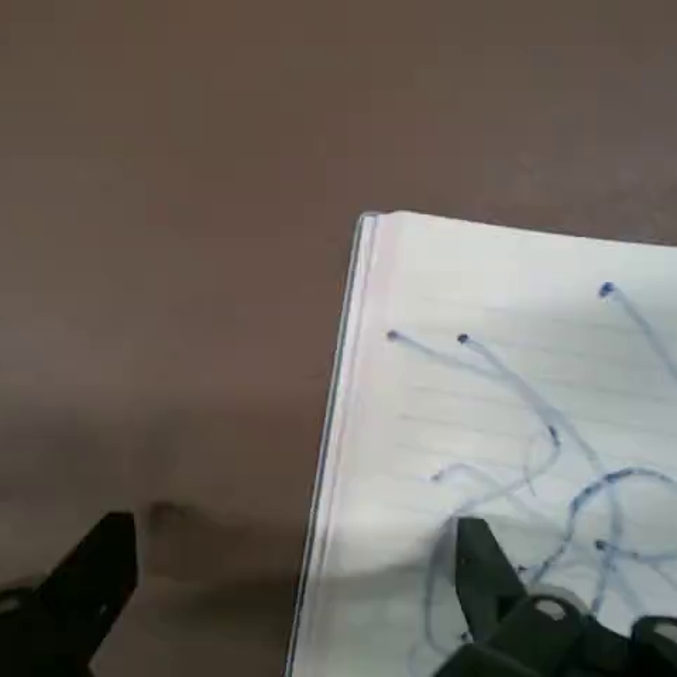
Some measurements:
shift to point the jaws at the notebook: right 7.2 cm, then up 4.0 cm
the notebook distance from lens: 14.3 cm
